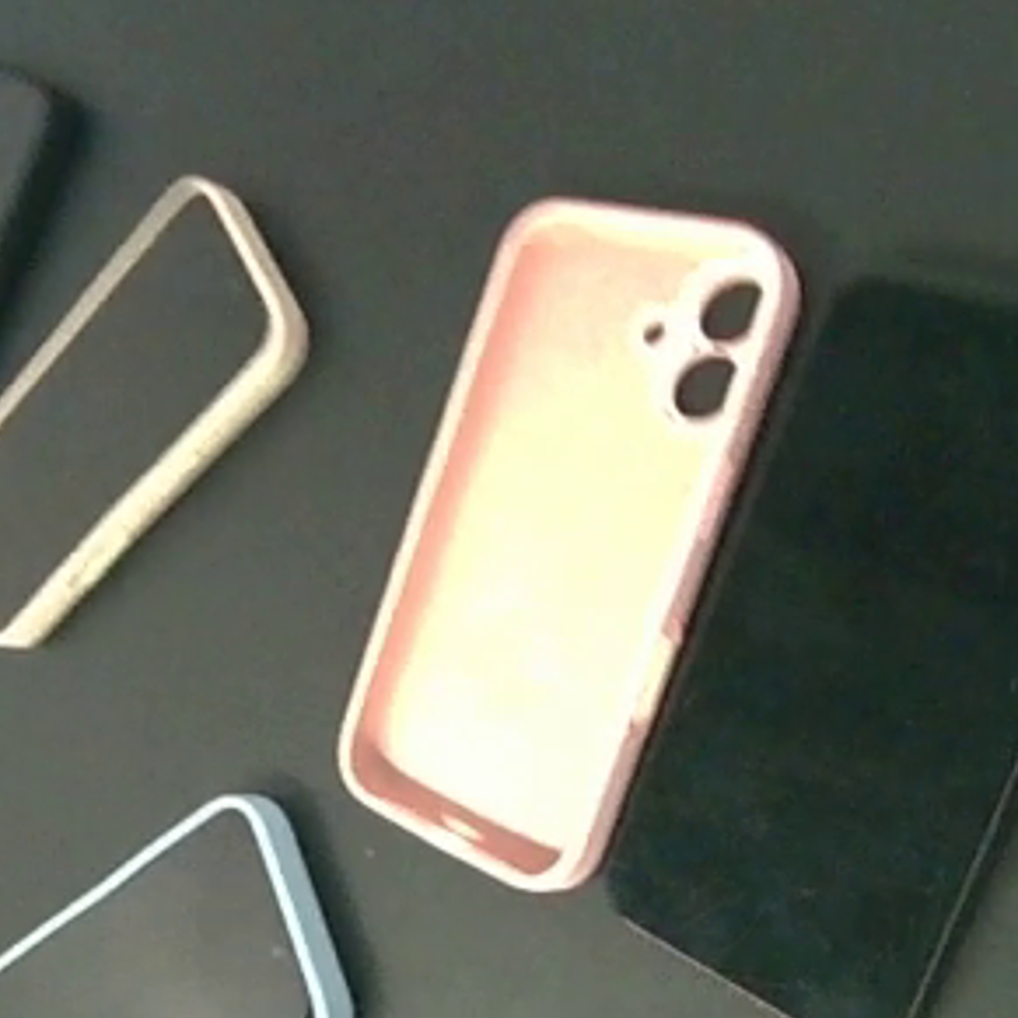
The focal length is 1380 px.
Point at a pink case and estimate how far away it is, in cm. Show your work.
Position in the image: (568, 585)
Edge pixels: (457, 853), (670, 216)
Size in the image = √((670 - 457)² + (853 - 216)²) = 672 px
True size ≈ 15.3 cm
Depth = focal length × true size / size in the image = 1380 × 15.3 / 672 = 31.4 cm
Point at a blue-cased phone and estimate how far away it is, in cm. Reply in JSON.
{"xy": [148, 1009], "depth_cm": 37.1}
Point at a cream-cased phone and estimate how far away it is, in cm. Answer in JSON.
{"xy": [124, 407], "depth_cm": 41.5}
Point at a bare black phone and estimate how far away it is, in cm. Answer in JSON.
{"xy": [900, 655], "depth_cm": 26.5}
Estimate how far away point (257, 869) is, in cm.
35.4
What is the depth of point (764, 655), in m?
0.283
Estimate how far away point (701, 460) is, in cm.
29.9
